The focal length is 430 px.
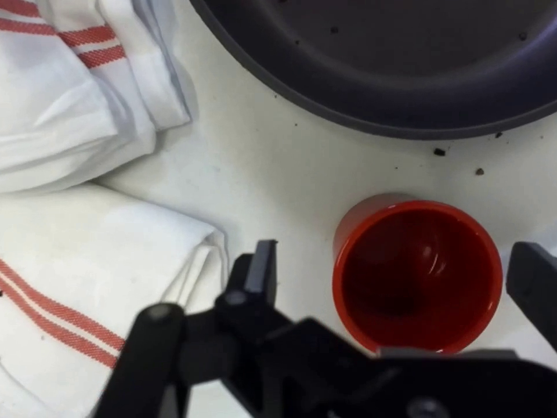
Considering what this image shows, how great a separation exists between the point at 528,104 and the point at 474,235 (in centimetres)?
8.4

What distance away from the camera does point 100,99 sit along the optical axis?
0.248 metres

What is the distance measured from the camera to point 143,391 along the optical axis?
8.8cm

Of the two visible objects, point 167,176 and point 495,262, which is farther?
point 167,176

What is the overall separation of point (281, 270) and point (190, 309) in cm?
7.1

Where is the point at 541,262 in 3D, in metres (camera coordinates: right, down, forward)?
(0.086, 0.018, 0.133)

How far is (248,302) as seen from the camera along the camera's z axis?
11.7 cm

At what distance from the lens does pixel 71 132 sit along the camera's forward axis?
246 mm

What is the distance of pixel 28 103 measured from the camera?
236 millimetres

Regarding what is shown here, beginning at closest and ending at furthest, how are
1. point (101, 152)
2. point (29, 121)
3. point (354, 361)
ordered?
point (354, 361)
point (29, 121)
point (101, 152)

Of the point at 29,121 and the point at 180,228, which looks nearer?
the point at 29,121

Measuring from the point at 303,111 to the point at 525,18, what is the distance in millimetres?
157

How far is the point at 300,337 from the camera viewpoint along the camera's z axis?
9.4 cm

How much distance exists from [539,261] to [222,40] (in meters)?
0.185

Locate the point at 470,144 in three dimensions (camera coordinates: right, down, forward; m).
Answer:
(0.134, -0.045, 0.287)

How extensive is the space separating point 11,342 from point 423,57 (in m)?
0.344

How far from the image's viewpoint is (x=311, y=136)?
29.4 cm

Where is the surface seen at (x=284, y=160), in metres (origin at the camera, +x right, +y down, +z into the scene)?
(0.005, -0.034, 0.298)

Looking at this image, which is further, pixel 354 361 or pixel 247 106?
pixel 247 106

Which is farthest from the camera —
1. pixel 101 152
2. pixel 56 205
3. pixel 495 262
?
pixel 56 205

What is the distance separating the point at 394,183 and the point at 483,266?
9.0 centimetres

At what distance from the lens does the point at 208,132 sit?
299 millimetres

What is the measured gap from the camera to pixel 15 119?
0.778ft
